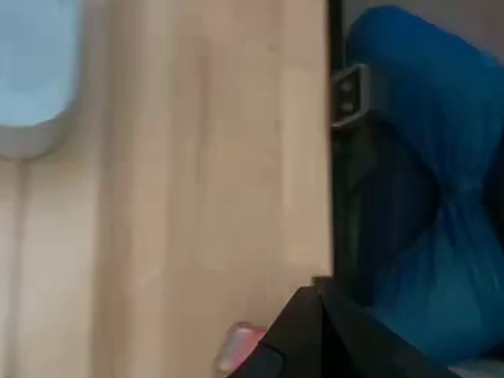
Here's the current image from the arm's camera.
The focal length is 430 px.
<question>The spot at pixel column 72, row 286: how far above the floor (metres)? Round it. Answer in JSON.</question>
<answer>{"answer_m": 0.00}</answer>
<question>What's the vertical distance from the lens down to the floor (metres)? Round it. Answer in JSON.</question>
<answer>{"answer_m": 0.31}</answer>
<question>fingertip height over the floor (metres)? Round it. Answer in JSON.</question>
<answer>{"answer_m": 0.21}</answer>
